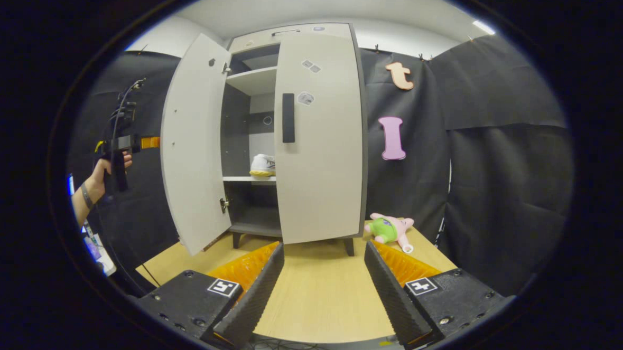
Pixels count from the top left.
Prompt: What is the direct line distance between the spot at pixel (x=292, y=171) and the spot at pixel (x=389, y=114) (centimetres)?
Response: 88.1 cm

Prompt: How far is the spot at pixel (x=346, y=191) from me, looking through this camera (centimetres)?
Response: 48.8 cm

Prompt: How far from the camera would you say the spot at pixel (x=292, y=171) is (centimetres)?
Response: 45.3 cm

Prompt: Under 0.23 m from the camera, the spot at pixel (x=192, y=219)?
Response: No

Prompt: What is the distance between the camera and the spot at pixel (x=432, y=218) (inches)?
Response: 38.4 in

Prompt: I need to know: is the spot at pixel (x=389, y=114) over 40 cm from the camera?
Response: Yes

